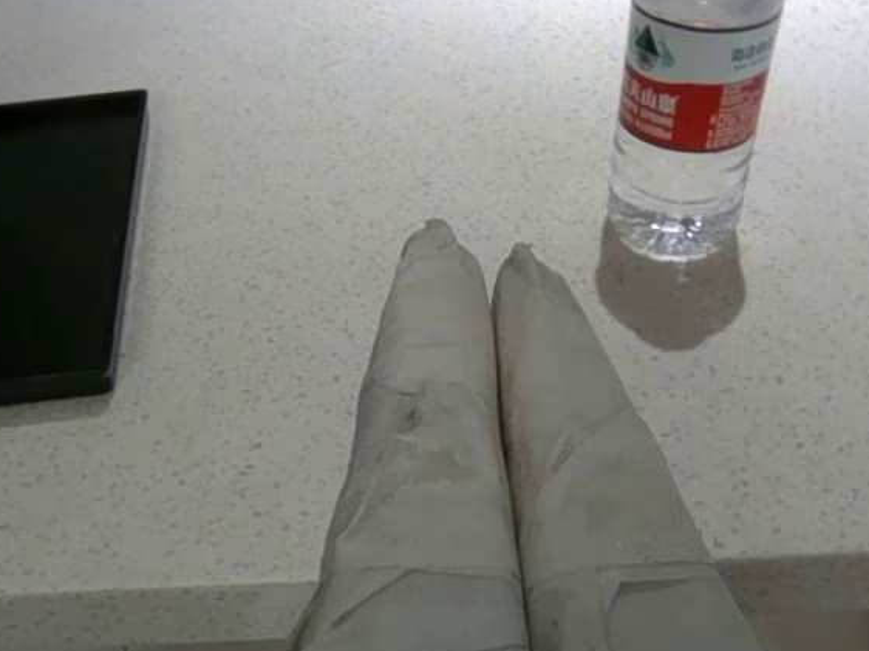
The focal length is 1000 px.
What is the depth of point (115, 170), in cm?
53.9
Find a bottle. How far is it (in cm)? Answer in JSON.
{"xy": [704, 51], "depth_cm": 39.7}
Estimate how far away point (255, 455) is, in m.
0.39
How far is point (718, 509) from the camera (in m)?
0.36
